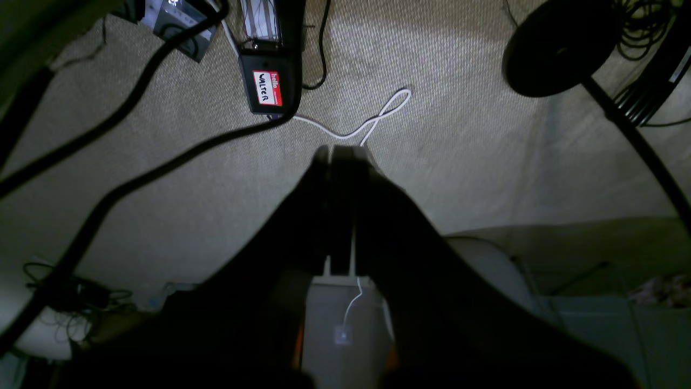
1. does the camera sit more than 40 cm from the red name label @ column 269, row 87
yep
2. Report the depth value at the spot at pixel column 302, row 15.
53 cm
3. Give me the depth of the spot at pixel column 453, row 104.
74 cm
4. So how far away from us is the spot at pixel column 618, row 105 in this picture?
72 cm
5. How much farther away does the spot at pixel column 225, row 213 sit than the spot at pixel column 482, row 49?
45 cm
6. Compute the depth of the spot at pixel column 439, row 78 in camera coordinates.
68 cm
